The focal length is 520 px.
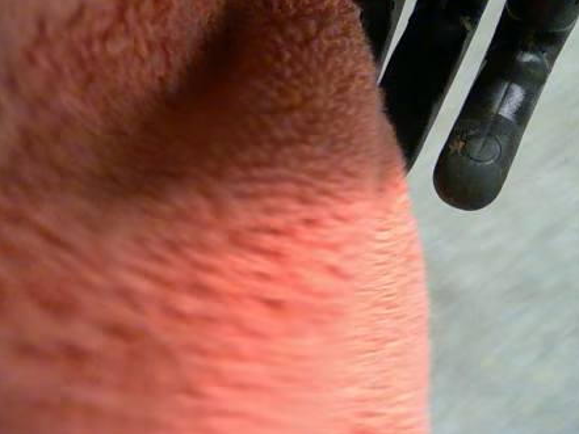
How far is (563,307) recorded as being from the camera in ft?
2.051

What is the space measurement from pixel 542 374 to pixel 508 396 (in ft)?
0.174

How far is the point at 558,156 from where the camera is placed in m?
0.604

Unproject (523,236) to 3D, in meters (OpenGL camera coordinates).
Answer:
(0.290, -0.024, -0.632)

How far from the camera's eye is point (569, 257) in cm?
61.5

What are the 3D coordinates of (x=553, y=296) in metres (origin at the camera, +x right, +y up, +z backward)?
(0.325, -0.099, -0.628)

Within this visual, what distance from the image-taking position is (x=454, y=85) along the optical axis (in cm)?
64.0

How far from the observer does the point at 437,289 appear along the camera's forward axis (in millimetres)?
683

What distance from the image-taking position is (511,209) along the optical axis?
63.3cm

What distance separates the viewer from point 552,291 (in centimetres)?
62.8

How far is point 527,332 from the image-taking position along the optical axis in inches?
25.46

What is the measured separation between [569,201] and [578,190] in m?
0.016

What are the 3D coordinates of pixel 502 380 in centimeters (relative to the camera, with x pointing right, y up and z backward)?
(27.5, -21.2, -66.7)

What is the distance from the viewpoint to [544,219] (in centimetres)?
62.0
